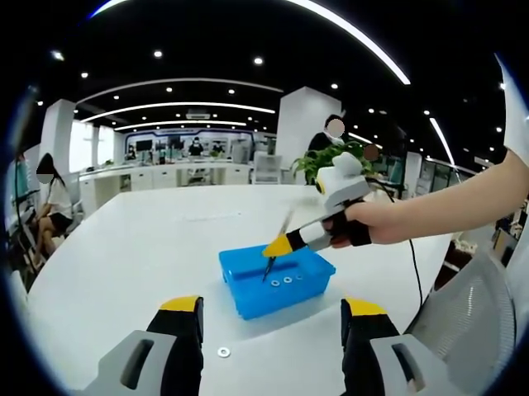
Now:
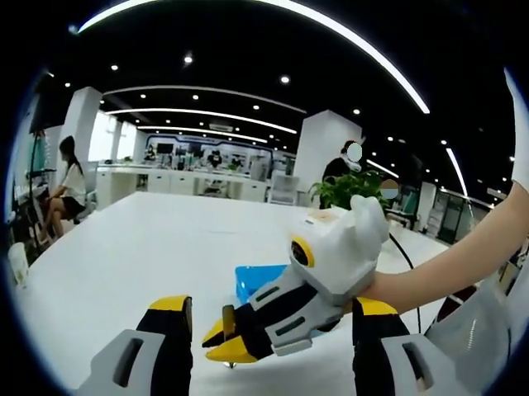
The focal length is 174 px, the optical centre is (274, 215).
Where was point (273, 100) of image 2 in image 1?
[248, 82]
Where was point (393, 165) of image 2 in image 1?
[375, 136]
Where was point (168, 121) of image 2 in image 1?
[144, 118]
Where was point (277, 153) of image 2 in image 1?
[257, 135]
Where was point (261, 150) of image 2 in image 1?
[241, 133]
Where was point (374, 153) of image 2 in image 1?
[355, 126]
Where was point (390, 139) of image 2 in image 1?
[371, 110]
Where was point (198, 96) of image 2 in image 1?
[172, 88]
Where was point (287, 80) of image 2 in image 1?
[260, 61]
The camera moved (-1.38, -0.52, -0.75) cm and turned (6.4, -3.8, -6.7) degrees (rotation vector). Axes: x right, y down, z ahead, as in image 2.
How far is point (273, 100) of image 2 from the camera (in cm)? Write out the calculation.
Match in image 1: (248, 82)
Lens distortion: too large to triangulate
Estimated depth ≈ 328.4 cm
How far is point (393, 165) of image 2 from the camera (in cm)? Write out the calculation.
Match in image 1: (375, 136)
Lens distortion: too large to triangulate
Estimated depth ≈ 398.3 cm
